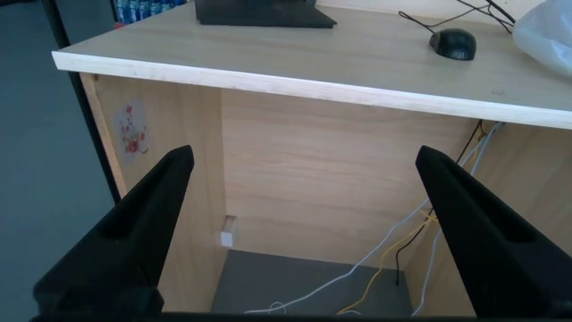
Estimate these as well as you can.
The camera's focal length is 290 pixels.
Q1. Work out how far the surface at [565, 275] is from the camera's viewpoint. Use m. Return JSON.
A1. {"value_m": 0.071}

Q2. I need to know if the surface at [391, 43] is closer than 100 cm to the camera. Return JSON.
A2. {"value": true}

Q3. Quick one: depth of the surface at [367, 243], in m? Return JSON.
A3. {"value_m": 1.144}

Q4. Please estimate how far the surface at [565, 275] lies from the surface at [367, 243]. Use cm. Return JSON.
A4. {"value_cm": 113.6}

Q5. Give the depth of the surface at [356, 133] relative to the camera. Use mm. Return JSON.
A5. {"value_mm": 852}

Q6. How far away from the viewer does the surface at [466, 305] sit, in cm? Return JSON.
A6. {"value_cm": 83.6}

